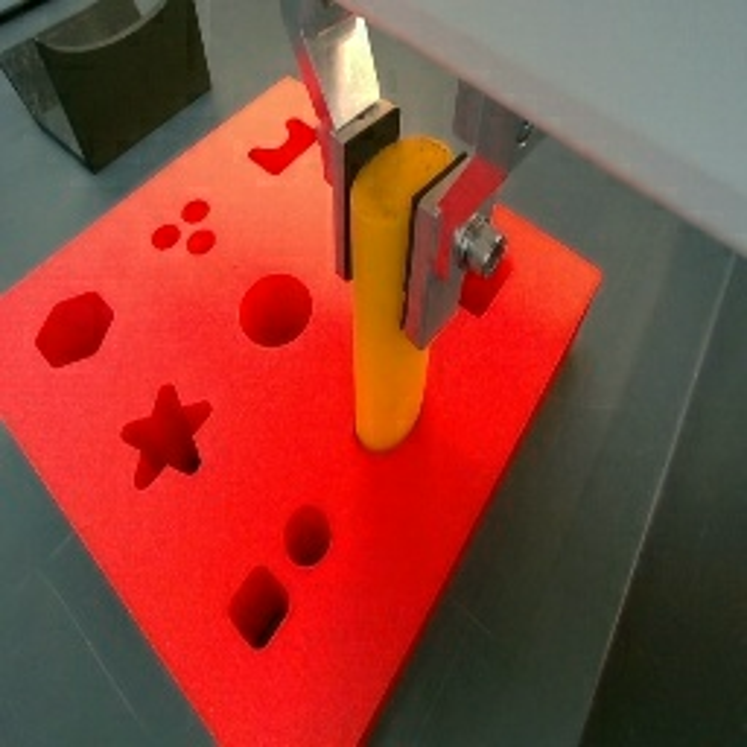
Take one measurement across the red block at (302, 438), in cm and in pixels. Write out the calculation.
Physical size: about 23.2 cm
Edge pixels: (30, 274), (468, 538)
Apparent size = sqrt((468 - 30)^2 + (538 - 274)^2) = 511 px
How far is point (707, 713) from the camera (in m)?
0.145
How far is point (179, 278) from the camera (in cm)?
22.9
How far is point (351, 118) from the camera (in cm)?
13.0
